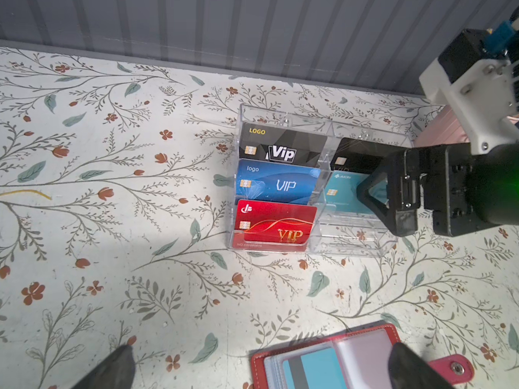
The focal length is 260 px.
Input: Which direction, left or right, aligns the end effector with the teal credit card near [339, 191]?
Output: right
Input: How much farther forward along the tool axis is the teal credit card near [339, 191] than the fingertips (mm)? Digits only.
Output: 205
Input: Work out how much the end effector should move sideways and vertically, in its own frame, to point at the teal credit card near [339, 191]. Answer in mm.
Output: right: 93 and down: 22
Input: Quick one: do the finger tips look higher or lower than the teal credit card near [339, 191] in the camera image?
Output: lower
